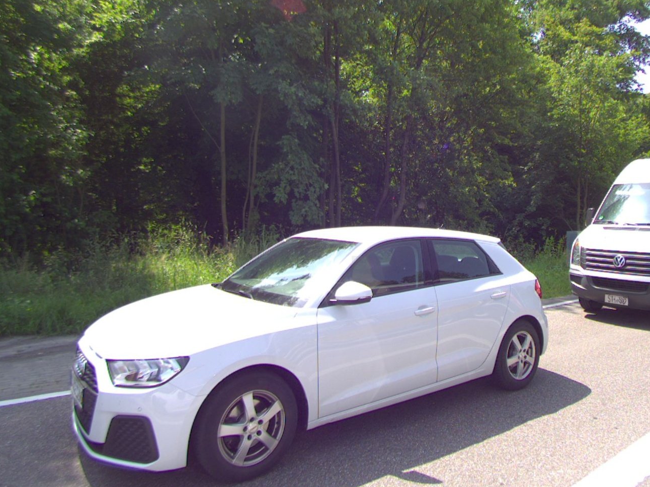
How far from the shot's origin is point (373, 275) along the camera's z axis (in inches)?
161

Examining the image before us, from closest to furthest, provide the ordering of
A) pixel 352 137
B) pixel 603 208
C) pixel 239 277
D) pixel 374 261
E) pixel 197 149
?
pixel 374 261 < pixel 239 277 < pixel 603 208 < pixel 197 149 < pixel 352 137

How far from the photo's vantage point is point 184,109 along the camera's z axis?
54.7 ft

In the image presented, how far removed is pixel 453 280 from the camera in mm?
4674

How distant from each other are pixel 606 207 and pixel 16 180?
1121cm

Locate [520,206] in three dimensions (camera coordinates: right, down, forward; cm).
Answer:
(1135, -207, 2805)

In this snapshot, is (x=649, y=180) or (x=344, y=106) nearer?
(x=649, y=180)

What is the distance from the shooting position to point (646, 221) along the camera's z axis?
7092mm

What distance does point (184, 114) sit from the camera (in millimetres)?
16604

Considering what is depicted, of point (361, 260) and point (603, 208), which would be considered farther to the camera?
point (603, 208)

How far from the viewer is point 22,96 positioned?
1055 cm

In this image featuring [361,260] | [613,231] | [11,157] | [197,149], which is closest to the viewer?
[361,260]

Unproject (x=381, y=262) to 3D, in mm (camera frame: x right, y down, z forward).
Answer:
(469, 145, 4068)

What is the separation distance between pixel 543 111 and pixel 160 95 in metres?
27.2

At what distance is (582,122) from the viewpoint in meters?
26.7

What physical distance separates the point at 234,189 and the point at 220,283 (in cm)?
1931

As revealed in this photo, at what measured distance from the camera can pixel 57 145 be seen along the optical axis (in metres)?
13.2

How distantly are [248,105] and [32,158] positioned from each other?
556 centimetres

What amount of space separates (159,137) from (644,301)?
13.8 metres

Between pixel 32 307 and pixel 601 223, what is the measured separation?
8.44m

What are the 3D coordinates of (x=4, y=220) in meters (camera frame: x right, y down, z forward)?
(-6.56, -0.47, 11.04)

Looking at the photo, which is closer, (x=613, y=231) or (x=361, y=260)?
(x=361, y=260)

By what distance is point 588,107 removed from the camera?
30.3m
